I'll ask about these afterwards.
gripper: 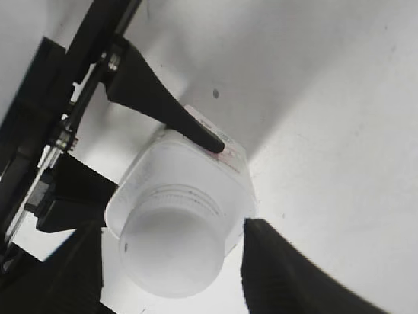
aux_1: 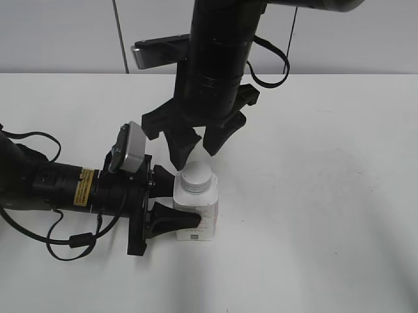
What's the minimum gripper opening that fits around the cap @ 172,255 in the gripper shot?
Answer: 1.5 in
